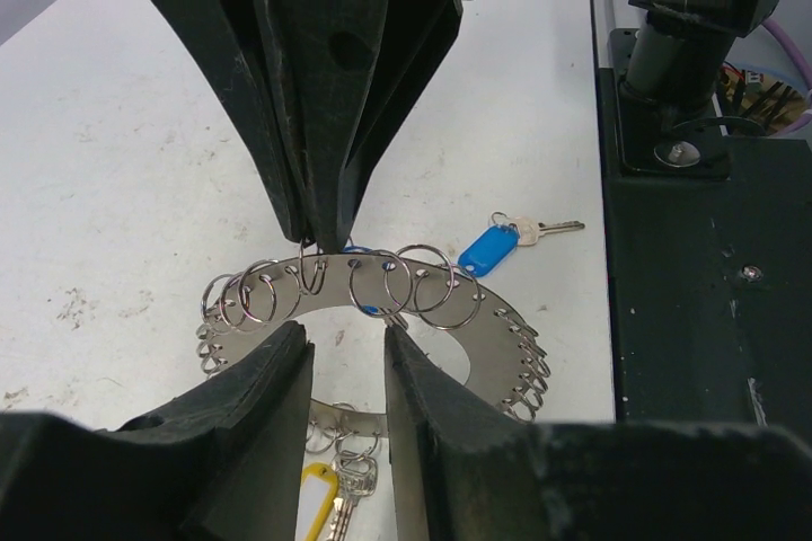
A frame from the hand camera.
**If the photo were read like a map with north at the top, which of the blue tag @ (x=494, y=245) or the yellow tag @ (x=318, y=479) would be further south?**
The yellow tag.

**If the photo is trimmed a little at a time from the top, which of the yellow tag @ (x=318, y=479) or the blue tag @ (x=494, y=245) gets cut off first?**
The blue tag.

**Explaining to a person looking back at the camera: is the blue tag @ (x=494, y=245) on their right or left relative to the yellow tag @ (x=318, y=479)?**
Left.

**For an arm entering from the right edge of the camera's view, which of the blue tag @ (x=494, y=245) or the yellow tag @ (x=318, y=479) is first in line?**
The blue tag.

